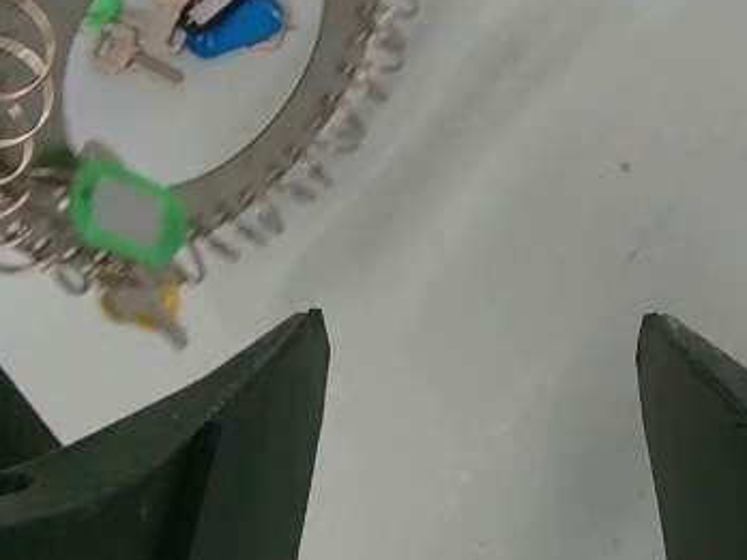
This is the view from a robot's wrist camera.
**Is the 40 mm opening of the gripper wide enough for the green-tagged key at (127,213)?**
yep

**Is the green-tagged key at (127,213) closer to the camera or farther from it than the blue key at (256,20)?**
closer

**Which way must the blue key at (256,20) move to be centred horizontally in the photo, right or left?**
right

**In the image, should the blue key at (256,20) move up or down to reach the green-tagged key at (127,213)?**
down

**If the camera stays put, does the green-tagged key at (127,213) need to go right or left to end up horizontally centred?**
right

